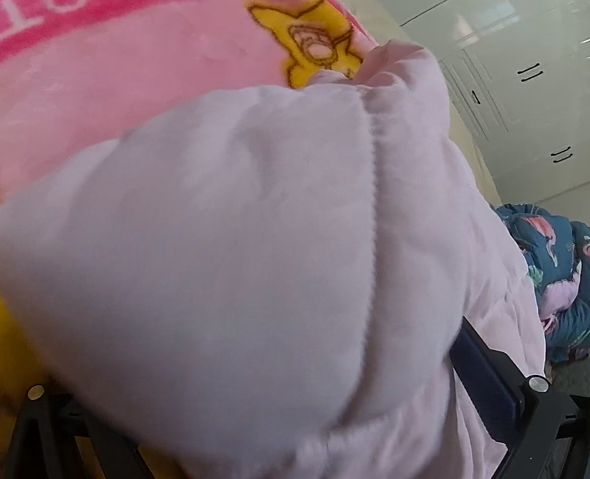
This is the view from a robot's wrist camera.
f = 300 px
Which is the far one, point (137,113) or point (483,93)?

Point (483,93)

Work out how far point (137,113) is from point (553,364).

1.73 metres

Depth order question: does point (553,364) come after point (423,35) going away from the camera? Answer yes or no.

No

What depth would a depth sensor at the camera report for point (321,31)?

0.28 metres

